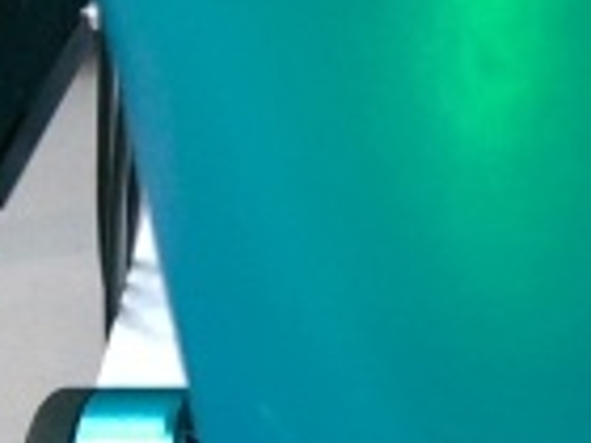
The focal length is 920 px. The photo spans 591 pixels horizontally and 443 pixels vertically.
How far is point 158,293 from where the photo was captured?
13.32 inches

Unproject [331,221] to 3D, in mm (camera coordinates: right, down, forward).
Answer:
(2, 0, 47)

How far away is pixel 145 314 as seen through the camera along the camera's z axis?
33.0cm

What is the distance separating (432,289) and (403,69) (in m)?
0.012

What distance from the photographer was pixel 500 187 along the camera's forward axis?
0.140 feet

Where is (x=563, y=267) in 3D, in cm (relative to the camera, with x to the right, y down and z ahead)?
(1.3, 0.2, 4.4)

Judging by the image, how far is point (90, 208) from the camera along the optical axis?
1611mm

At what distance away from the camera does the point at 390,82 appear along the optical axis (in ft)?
0.137

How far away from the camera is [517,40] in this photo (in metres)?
0.039

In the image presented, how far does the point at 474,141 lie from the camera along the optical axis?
0.137 feet

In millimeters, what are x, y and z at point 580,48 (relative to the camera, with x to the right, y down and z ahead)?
(12, -7, 38)

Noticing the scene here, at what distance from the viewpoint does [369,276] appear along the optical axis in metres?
0.048

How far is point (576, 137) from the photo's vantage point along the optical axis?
0.040 metres

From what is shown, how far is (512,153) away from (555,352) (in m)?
0.012
